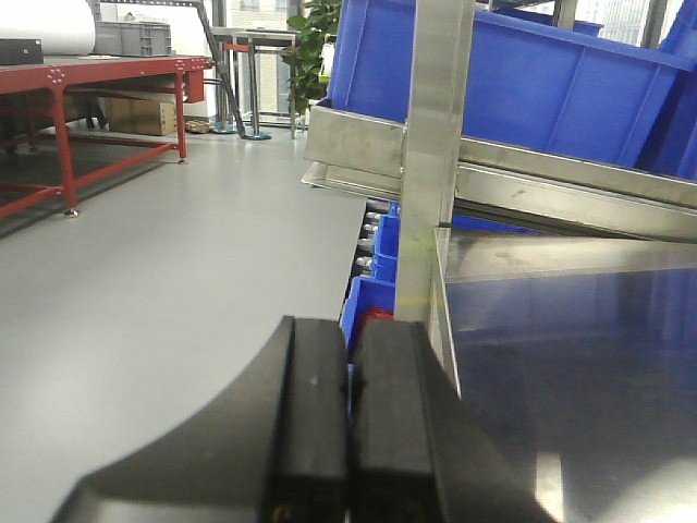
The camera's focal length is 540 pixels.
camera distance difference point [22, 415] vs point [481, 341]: 0.92 meters
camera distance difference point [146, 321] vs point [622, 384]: 1.41 meters
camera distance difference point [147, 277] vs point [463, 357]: 1.69 meters
